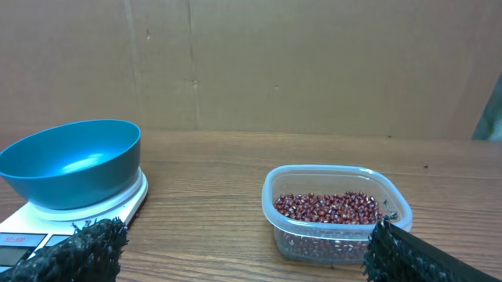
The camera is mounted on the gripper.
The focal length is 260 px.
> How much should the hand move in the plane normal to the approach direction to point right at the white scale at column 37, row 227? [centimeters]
Move the gripper 26.4 cm left and 15.8 cm down.
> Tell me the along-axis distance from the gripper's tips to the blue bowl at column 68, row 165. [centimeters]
27.1 cm.
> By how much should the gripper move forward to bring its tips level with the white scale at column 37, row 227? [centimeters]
16.6 cm in the pointing direction.
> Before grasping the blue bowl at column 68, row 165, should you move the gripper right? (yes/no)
No
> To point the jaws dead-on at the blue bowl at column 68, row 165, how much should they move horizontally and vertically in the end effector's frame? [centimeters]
Aligning the claw with the blue bowl at column 68, row 165 in the gripper's own frame takes 28.6 cm left and 13.1 cm down.
